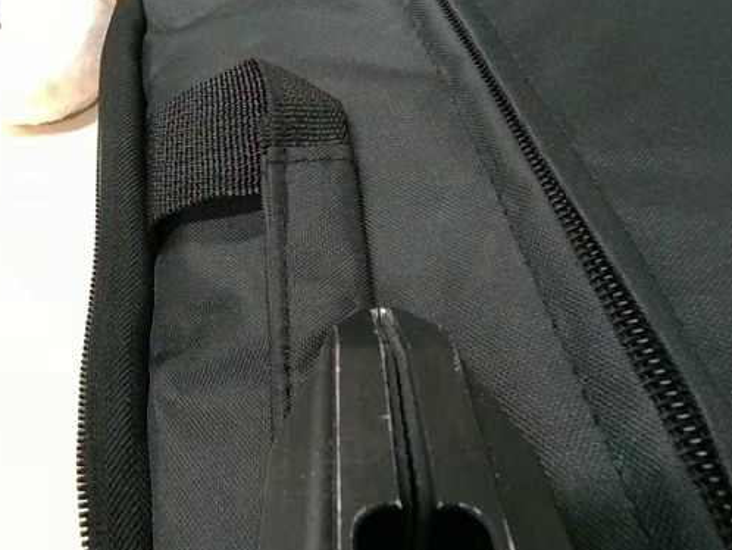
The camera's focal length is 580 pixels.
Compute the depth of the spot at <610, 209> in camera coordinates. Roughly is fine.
4 in.

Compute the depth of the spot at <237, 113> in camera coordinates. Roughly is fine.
5 in.

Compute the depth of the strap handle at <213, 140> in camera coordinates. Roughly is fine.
5 in.

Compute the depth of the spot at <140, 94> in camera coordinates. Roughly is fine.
6 in.

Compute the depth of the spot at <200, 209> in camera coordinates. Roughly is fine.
5 in.

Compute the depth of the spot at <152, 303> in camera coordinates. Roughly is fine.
4 in.

